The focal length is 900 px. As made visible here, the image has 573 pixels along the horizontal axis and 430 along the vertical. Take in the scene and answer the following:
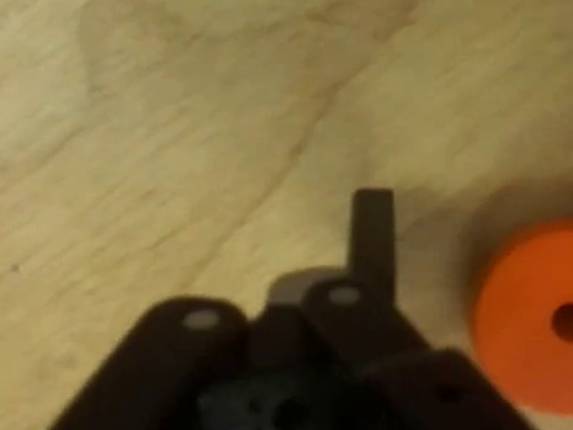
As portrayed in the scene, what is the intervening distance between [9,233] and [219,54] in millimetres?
56

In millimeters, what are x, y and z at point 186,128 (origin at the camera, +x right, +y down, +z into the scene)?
(-19, -17, 175)

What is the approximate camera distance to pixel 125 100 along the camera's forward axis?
17.6 centimetres

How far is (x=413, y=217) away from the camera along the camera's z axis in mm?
172

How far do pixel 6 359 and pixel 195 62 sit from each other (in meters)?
0.073

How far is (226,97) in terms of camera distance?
17.3 centimetres

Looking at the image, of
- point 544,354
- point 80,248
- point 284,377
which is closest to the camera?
point 284,377

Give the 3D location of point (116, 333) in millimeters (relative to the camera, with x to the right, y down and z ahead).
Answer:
(-34, 23, 188)

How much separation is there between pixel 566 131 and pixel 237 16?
6.5 cm

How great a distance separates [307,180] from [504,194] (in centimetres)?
3.8

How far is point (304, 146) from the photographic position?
172mm

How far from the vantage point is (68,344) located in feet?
0.626

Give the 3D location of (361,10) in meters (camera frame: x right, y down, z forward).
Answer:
(0.014, -0.038, 0.164)

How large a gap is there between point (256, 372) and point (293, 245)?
6.2 cm

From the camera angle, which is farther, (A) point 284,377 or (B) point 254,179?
(B) point 254,179

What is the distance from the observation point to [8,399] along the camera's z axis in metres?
0.196

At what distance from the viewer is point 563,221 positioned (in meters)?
0.165

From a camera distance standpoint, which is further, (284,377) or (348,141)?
(348,141)

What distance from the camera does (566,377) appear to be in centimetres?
16.5

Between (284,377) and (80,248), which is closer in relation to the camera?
(284,377)

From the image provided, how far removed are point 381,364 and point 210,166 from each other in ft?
0.270

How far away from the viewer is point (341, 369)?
0.108 meters

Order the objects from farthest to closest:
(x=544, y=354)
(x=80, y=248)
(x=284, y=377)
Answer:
(x=80, y=248) → (x=544, y=354) → (x=284, y=377)
